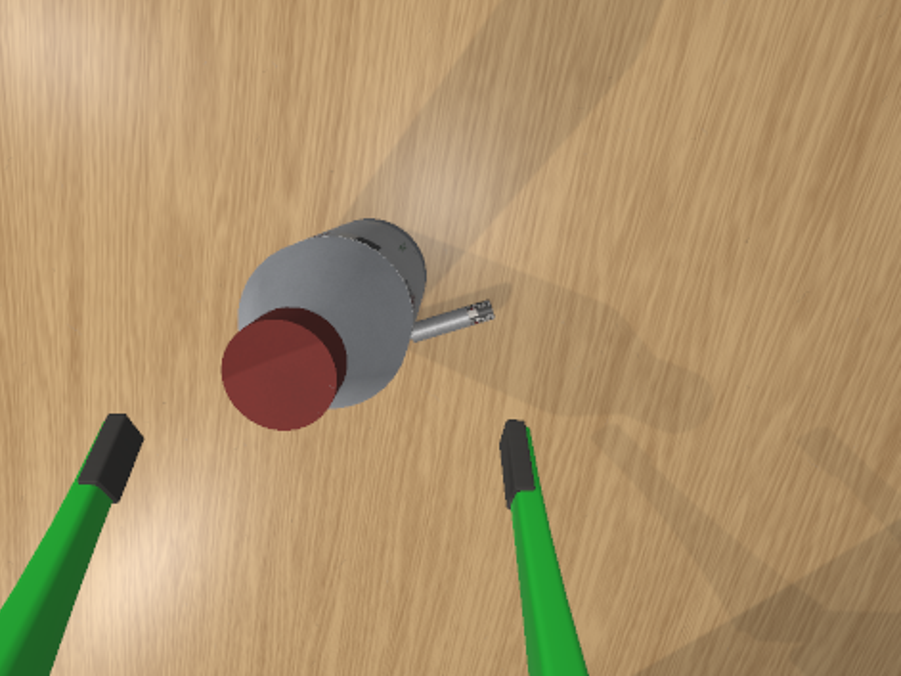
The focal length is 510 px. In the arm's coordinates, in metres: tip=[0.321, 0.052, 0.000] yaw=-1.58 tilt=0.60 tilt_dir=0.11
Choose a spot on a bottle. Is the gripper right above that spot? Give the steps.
Bottle: pixel (301, 345)
Spot straight below the gripper: (340, 390)
Error right in the picture ≈ -0.004 m
Error up in the picture ≈ 0.021 m
Picture right, in the arm's axes = (cos(yaw), sin(yaw)) = (cos(-1.58), sin(-1.58)) = (-0.009, -1.000)
Picture up, in the arm's axes = (-sin(yaw), cos(yaw)) = (1.000, -0.009)
Move = error right * picture right + error up * picture up = -0.004 * (-0.009, -1.000) + 0.021 * (1.000, -0.009) = (0.021, 0.004) m
Goal = tip + move = (0.321, 0.052) + (0.021, 0.004) = (0.342, 0.056) m
Length of the move = sqrt(0.021^2 + 0.004^2) = 0.021 m
Lined up (within 0.02 m)? 0.021 >= 0.02, so no
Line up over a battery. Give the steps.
Battery: pixel (452, 320)
Spot straight below the gripper: (340, 390)
Error right in the picture ≈ 0.033 m
Error up in the picture ≈ -0.008 m, after correcting for the viewing angle (in raw pixels, the point is above the landing spot)
Picture right, in the arm's axes = (cos(yaw), sin(yaw)) = (cos(-1.58), sin(-1.58)) = (-0.009, -1.000)
Picture up, in the arm's axes = (-sin(yaw), cos(yaw)) = (1.000, -0.009)
Move = error right * picture right + error up * picture up = 0.033 * (-0.009, -1.000) + (-0.008) * (1.000, -0.009) = (-0.008, -0.033) m
Goal = tip + move = (0.321, 0.052) + (-0.008, -0.033) = (0.313, 0.019) m
Length of the move = sqrt((-0.008)^2 + (-0.033)^2) = 0.034 m
Lined up before the move (within 0.02 m)? 0.034 >= 0.02, so no
